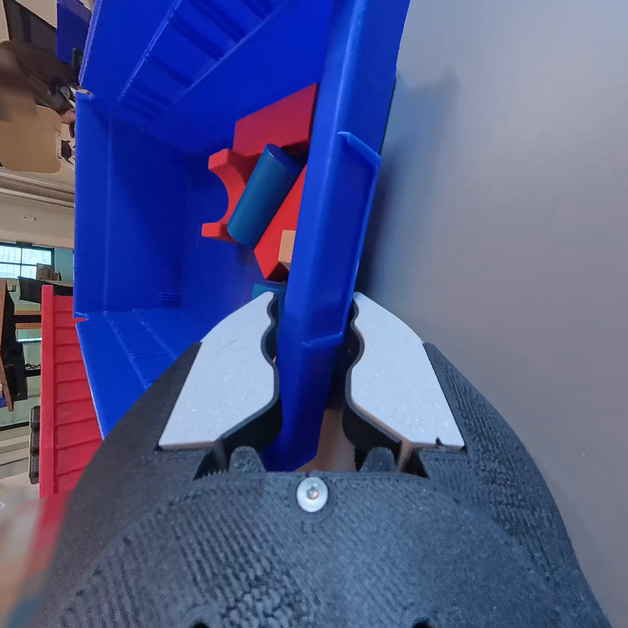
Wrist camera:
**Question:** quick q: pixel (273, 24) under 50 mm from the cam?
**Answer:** nope

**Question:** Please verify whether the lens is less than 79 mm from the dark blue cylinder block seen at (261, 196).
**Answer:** nope

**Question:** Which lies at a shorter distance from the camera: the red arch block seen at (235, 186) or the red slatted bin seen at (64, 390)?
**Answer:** red arch block

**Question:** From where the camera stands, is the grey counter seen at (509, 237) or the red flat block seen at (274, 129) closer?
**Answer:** grey counter

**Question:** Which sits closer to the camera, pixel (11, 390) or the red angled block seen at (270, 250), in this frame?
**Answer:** red angled block seen at (270, 250)

